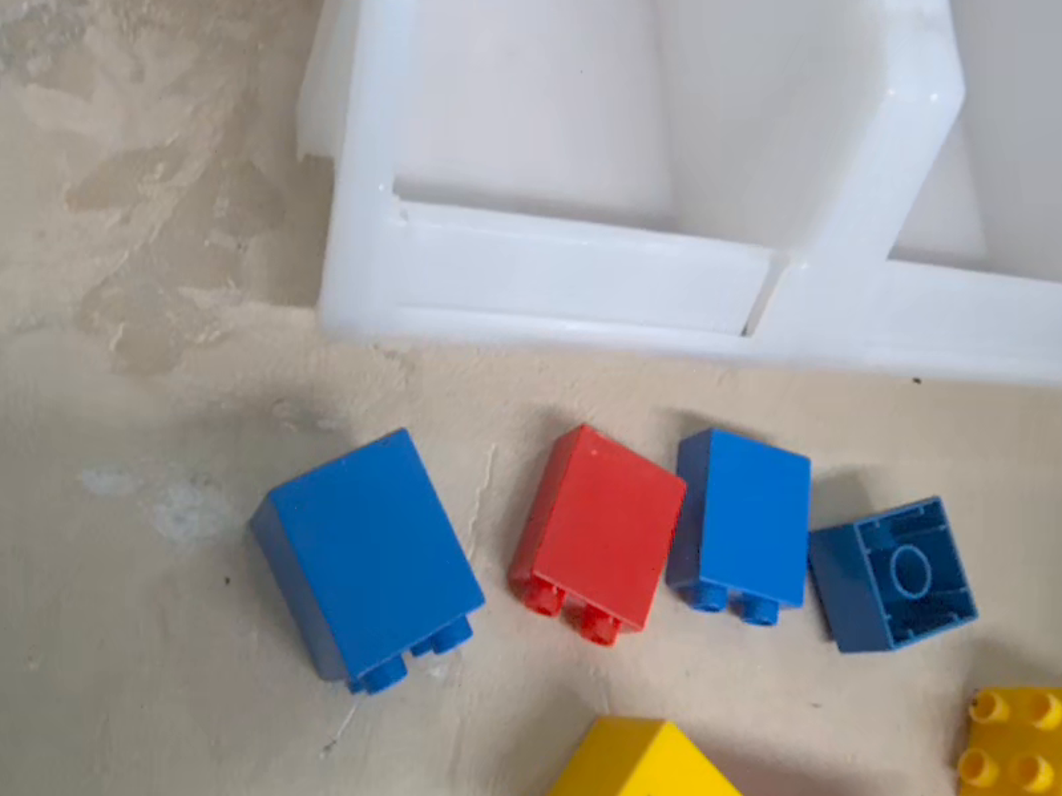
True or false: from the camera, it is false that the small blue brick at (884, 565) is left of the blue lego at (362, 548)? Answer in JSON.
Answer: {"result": "true"}
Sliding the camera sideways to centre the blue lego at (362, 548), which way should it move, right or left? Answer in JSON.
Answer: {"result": "left"}
